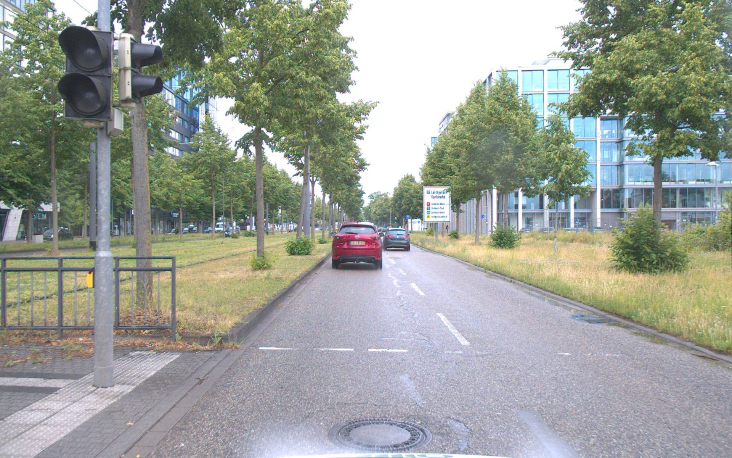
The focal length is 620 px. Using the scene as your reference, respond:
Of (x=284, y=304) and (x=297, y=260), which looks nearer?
(x=284, y=304)

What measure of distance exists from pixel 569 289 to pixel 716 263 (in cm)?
955

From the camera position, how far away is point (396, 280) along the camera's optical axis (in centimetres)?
1756

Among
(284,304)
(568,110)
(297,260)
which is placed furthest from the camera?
(297,260)

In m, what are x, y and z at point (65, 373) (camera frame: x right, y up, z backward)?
(-3.01, -1.39, -6.05)

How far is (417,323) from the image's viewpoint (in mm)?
9790

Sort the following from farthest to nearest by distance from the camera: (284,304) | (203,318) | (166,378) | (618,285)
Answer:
1. (618,285)
2. (284,304)
3. (203,318)
4. (166,378)

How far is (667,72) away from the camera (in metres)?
16.8

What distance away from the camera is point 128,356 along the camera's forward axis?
22.7 ft

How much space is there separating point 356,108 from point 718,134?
16029 mm

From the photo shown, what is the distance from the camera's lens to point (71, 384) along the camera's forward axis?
569 cm

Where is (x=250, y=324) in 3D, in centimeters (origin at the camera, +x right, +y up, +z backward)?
(-173, -135, -877)

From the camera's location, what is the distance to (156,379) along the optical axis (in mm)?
6072

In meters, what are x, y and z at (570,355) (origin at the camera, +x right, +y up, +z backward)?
(2.42, -1.50, -7.49)

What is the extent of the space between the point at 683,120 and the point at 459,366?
12.5 metres

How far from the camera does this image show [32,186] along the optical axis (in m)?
46.7

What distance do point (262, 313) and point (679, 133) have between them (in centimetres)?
1197

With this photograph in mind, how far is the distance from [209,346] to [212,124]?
52806 mm

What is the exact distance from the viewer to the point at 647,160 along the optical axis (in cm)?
1902

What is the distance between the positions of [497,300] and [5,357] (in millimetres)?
9406

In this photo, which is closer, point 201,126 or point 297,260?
point 297,260

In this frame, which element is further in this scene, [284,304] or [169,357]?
[284,304]

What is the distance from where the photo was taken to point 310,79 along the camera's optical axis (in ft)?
53.9
